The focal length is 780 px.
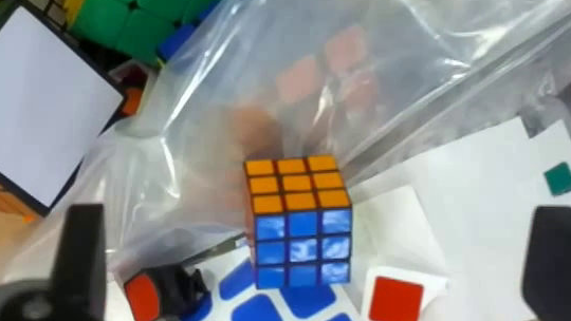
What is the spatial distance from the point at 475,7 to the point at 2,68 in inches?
5.95

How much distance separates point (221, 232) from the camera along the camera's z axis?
0.875ft

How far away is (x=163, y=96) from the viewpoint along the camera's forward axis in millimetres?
233

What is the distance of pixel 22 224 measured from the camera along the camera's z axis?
11.53 inches

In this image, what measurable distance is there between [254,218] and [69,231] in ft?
0.322

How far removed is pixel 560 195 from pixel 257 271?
0.089m

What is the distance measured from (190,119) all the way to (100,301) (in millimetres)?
112

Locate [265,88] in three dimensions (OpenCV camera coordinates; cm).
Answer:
(-0.6, -2.3, 24.6)

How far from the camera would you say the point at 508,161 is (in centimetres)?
24.2

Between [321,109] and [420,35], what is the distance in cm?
3.8

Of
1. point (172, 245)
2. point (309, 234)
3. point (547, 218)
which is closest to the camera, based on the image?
point (547, 218)

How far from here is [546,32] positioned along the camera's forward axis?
24.5 centimetres

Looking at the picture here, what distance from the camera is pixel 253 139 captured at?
0.251 m

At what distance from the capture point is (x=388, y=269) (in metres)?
0.255

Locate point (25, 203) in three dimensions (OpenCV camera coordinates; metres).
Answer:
(-0.087, 0.015, 0.253)

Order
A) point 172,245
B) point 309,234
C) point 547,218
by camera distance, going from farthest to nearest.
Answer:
point 172,245 → point 309,234 → point 547,218

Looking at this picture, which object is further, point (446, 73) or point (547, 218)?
point (446, 73)

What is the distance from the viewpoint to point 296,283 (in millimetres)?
245

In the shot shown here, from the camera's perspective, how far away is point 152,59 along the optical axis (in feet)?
0.961

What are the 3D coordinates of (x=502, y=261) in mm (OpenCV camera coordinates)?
(63, 30, 241)

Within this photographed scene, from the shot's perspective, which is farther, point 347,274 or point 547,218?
point 347,274

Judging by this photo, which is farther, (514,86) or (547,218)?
(514,86)

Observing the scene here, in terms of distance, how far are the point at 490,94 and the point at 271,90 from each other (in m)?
0.068
